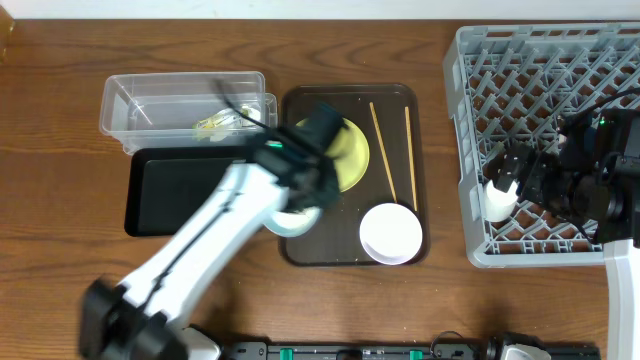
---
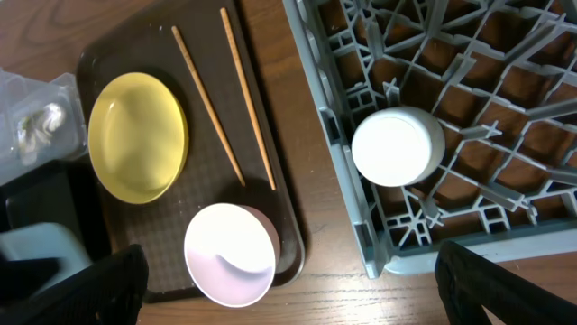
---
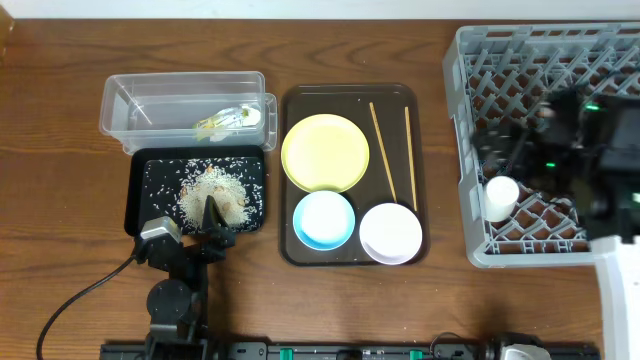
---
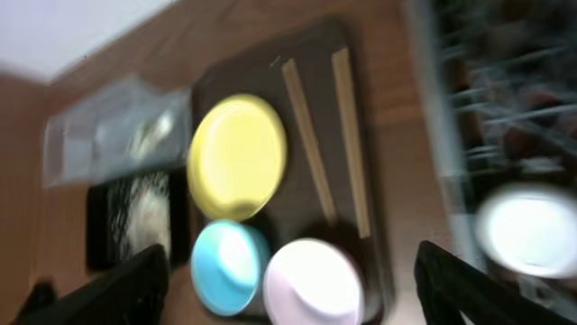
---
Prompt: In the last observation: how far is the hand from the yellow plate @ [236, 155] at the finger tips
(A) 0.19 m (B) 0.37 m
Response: B

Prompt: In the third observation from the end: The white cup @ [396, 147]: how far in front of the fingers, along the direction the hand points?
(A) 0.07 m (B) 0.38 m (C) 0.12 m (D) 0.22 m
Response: C

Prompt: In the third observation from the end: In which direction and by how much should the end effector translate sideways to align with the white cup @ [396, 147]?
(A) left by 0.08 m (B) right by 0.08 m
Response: B

